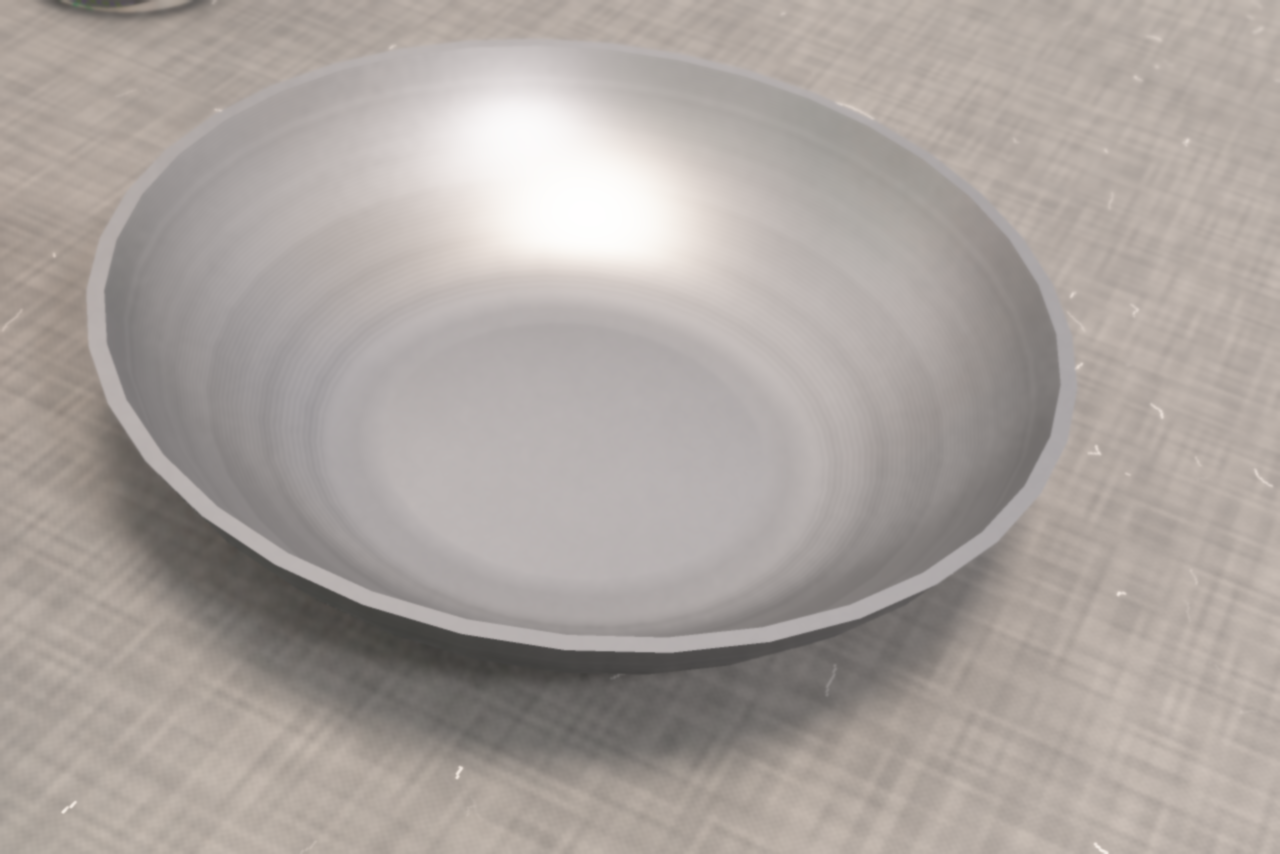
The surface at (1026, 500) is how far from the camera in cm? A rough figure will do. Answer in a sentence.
The distance between the lens and the surface at (1026, 500) is 32 centimetres.
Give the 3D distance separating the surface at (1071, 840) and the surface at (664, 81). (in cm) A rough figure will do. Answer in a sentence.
The surface at (1071, 840) and the surface at (664, 81) sit about 19 centimetres from each other.
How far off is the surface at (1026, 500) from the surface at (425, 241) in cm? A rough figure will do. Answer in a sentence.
In the real scene, the surface at (425, 241) and the surface at (1026, 500) are separated by 15 centimetres, point to point.
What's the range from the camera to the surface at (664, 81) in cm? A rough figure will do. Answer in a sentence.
The surface at (664, 81) sits 41 centimetres from the camera.
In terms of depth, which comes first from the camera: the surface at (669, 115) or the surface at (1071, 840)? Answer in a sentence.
For the surface at (669, 115) versus the surface at (1071, 840), closer to the camera is the surface at (1071, 840).
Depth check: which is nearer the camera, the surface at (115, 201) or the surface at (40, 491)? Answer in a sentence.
Comparing the surface at (115, 201) and the surface at (40, 491), the smaller distance from the camera belongs to the surface at (40, 491).
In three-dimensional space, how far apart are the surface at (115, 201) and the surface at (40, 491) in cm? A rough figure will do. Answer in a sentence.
The Euclidean distance from the surface at (115, 201) to the surface at (40, 491) measures 9 centimetres.
